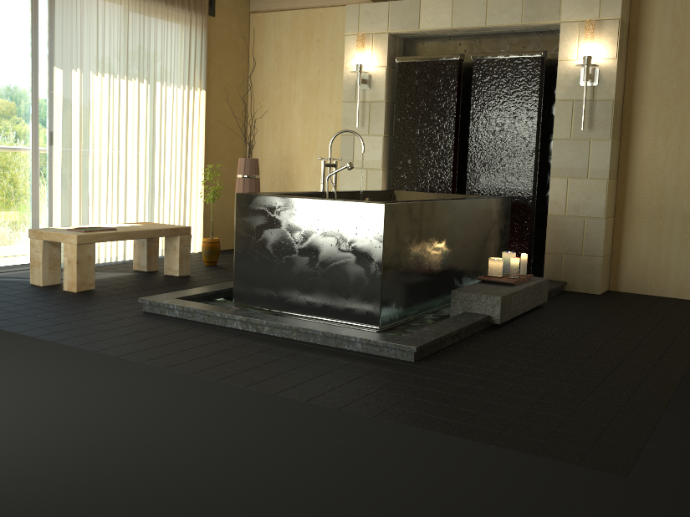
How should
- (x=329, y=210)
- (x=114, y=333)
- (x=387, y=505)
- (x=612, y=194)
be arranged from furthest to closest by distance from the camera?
(x=612, y=194)
(x=329, y=210)
(x=114, y=333)
(x=387, y=505)

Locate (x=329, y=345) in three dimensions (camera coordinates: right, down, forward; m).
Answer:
(-0.08, 0.46, 3.92)

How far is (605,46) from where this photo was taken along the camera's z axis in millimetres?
5672

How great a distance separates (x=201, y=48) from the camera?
23.6 ft

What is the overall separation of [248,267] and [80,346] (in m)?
1.22

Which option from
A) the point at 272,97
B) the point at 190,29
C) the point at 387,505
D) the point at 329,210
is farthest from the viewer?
the point at 272,97

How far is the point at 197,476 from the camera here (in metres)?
2.27

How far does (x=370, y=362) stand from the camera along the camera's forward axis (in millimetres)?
3620

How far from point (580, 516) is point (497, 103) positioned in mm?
4604

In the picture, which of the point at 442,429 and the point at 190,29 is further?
the point at 190,29

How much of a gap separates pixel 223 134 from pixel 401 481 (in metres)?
5.90

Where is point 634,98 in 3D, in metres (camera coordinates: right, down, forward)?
(2.33, -1.29, 5.90)

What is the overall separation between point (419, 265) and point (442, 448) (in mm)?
2088

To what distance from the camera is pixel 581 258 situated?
5.92 m

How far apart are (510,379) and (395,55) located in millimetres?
4164

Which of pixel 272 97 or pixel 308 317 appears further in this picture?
pixel 272 97

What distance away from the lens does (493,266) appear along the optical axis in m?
5.01

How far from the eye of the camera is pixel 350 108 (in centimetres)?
690

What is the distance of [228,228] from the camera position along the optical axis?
25.9 ft

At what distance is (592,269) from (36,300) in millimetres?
4104

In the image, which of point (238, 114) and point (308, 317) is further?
point (238, 114)

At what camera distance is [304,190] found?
7651 millimetres

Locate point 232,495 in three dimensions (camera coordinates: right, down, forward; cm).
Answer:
(-32, 68, 215)
